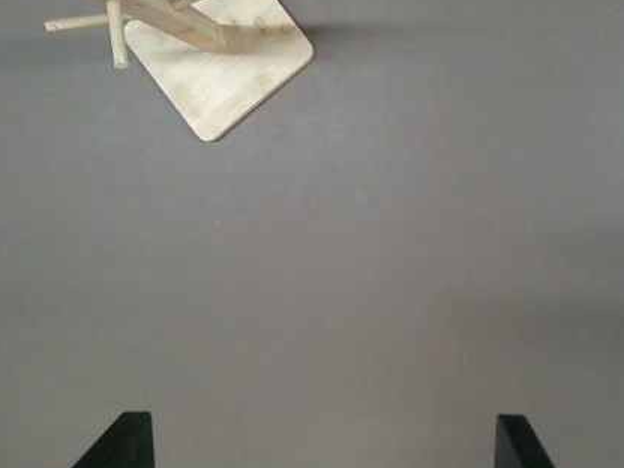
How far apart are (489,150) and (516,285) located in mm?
148

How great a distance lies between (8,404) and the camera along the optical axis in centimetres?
75.5

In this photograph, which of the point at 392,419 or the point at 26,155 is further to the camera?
the point at 26,155

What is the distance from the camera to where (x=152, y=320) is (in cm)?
70.2

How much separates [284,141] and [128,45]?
0.208 m

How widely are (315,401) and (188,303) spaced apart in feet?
0.609

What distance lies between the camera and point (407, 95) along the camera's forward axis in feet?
2.006

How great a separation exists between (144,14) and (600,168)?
460 millimetres

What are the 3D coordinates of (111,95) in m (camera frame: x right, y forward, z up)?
(-0.227, 0.681, 0.159)

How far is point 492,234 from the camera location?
60.9cm

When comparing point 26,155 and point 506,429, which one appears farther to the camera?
point 26,155

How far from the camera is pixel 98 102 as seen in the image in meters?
0.685

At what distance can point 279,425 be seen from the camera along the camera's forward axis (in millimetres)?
684

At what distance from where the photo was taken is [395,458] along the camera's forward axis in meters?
0.659

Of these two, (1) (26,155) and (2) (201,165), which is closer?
(2) (201,165)

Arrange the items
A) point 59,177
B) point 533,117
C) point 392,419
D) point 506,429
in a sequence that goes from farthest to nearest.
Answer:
1. point 59,177
2. point 392,419
3. point 533,117
4. point 506,429

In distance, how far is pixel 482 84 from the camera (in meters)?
0.594

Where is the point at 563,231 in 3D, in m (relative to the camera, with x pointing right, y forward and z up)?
(0.265, 0.593, 0.002)

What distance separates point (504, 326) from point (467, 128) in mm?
217

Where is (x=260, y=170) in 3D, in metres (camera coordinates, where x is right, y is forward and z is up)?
(-0.056, 0.654, 0.071)

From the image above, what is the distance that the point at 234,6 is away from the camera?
63.2cm

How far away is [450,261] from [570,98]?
0.211 meters

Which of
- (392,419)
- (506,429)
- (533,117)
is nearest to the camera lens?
(506,429)
